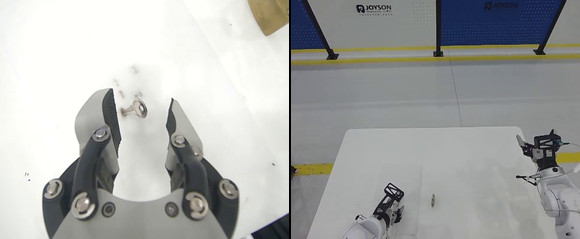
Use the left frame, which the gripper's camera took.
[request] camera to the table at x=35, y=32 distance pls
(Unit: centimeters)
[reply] 16.5 centimeters or so.
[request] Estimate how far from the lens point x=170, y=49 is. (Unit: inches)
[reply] Looks like 5.8 inches.
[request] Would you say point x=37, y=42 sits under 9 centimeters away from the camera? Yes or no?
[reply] No
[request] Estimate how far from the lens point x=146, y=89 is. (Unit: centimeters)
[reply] Around 15.7 centimeters.
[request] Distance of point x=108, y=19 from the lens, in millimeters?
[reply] 152 millimeters from the camera.
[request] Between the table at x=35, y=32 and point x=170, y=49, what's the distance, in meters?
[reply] Around 0.164 meters, point to point.
